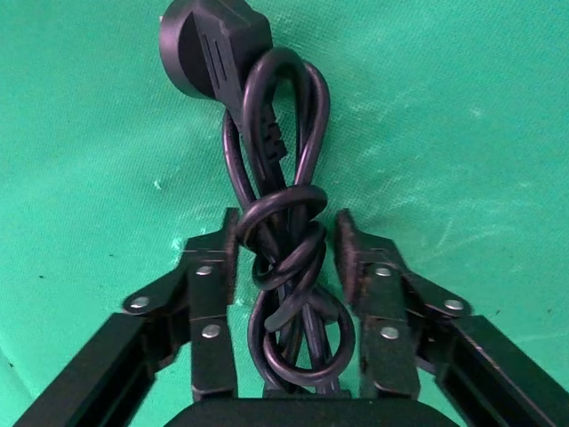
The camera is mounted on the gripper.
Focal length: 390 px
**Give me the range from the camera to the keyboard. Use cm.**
Not found.

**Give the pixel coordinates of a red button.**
Red button not found.

**does pixel (x=202, y=37) exceed 30 centimeters in distance from the camera
Reply YES or NO.**
NO.

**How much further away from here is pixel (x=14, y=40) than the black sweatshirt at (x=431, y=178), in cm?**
Not in the image.

**How far is pixel (x=500, y=198) from pixel (x=237, y=123), in cm?**
11 centimeters.

